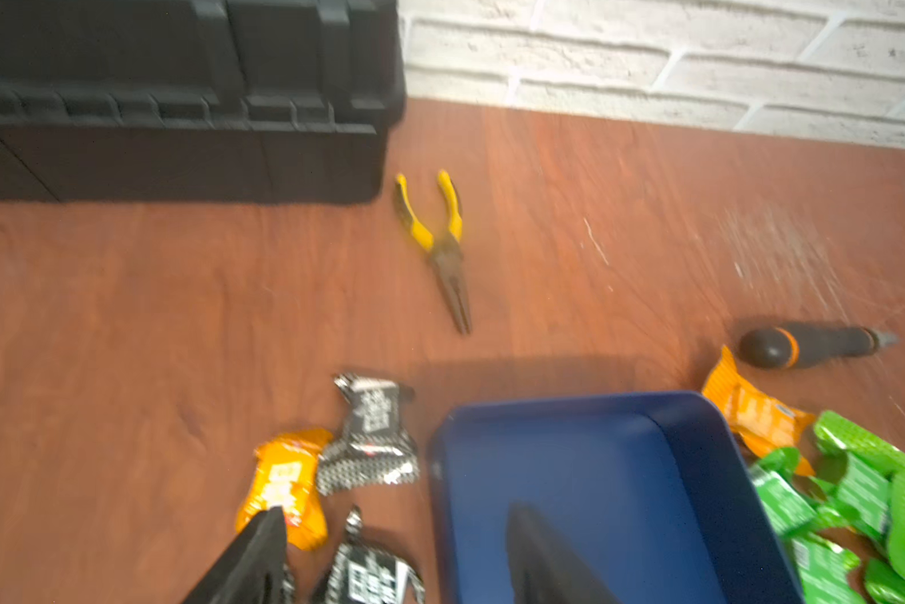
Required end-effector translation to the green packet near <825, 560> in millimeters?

286 to the right / 175 down / 92 forward

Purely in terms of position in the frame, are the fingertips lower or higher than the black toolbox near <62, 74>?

lower

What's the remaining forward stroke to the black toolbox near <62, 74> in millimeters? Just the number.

219

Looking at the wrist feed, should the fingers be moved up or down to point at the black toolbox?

up

